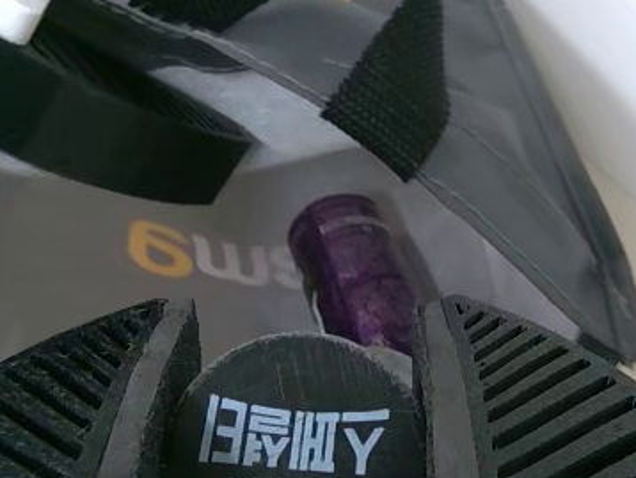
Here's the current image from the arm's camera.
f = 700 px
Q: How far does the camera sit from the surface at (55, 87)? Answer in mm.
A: 153
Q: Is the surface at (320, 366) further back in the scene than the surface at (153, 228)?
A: no
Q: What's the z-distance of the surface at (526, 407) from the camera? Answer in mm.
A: 85
